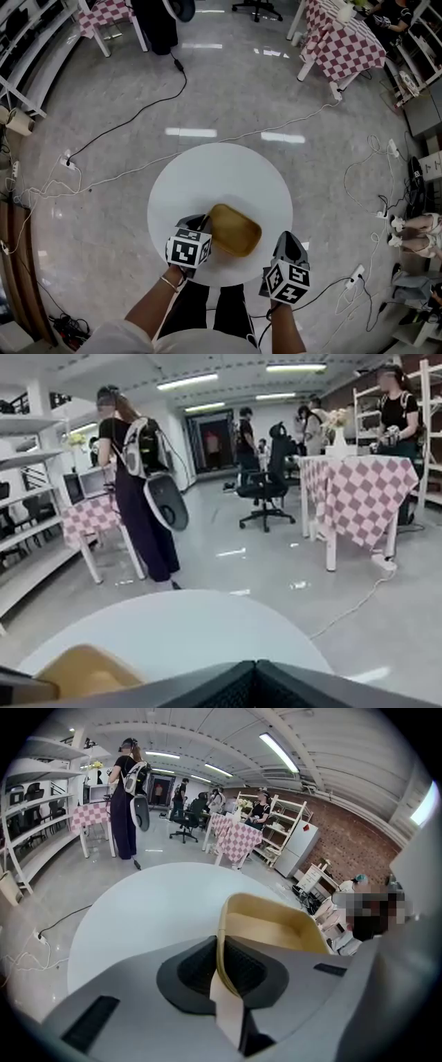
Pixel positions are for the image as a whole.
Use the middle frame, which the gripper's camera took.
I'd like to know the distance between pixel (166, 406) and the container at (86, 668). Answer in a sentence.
My estimate is 6249 mm.
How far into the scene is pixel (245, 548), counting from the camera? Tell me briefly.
About 2111 mm from the camera.
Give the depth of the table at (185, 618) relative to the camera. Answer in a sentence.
It's roughly 348 mm from the lens.
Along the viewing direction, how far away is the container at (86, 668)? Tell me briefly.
Maybe 199 mm.
